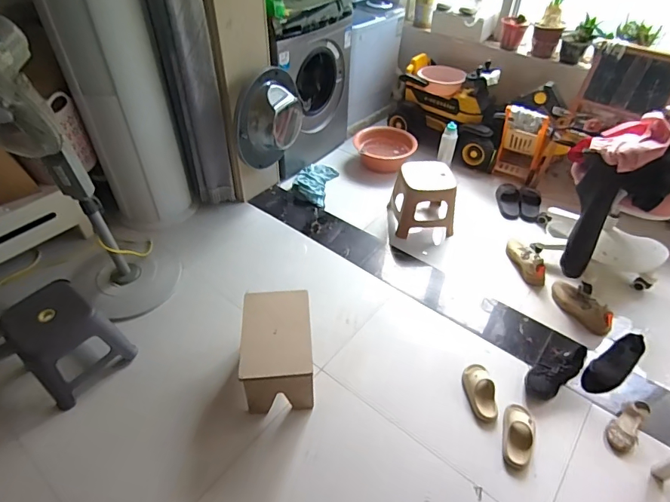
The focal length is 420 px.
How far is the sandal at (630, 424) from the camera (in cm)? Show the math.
Opposite edges: (638, 400), (615, 452)
Actual size ≈ 17.9 cm
Size in pixels = √((638 − 615)² + (452 − 400)²) = 57 px
Depth = focal length × actual size ÷ size in pixels = 420 × 17.9 ÷ 57 = 131.9 cm
